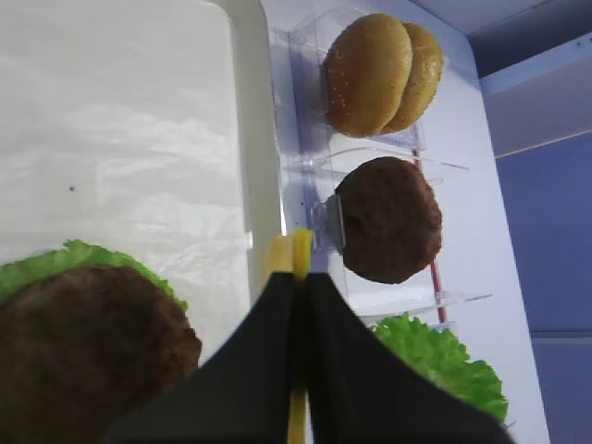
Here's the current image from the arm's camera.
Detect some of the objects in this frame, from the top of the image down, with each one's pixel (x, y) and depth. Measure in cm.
white tray: [144, 129], 27.1 cm
clear plastic container: [315, 158], 36.5 cm
brown burger patty: [392, 217], 31.7 cm
green lettuce leaf: [16, 276], 19.0 cm
brown burger patty: [82, 349], 18.3 cm
green lettuce leaf: [440, 358], 29.8 cm

